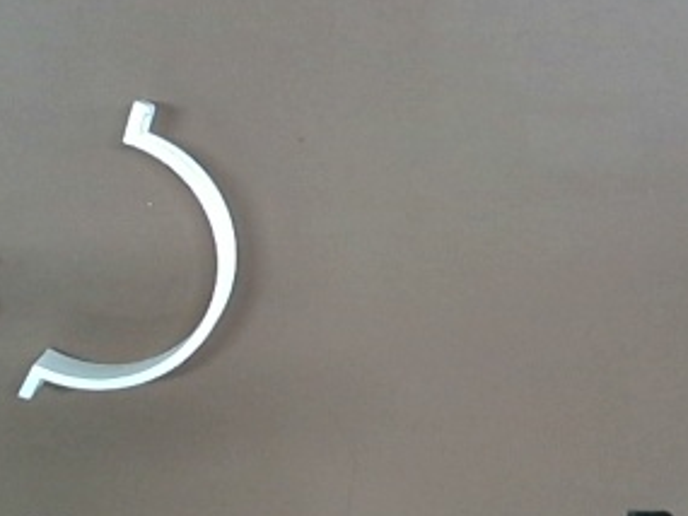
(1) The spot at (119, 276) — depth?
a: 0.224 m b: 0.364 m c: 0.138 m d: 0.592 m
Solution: d
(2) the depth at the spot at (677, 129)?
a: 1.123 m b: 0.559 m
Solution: b
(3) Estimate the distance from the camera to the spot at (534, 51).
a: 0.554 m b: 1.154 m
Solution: a
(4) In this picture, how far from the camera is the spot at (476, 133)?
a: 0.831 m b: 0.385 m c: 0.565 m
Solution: c
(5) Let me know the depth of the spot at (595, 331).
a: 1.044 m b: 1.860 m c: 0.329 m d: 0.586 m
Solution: d
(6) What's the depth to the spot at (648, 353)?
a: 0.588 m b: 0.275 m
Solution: a
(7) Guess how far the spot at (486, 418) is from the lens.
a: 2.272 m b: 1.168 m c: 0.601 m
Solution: c
